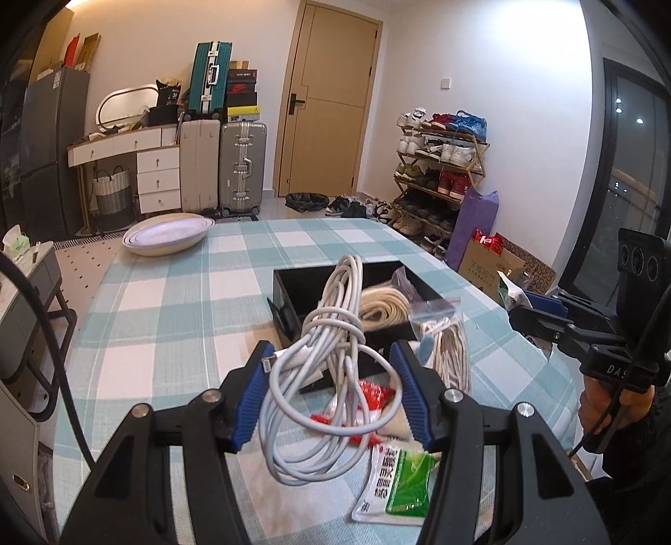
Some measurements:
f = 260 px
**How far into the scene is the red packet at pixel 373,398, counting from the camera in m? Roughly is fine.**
0.21

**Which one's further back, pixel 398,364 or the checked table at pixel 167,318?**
checked table at pixel 167,318

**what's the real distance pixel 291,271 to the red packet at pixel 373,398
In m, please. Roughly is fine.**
0.17

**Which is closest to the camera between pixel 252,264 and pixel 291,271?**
pixel 291,271

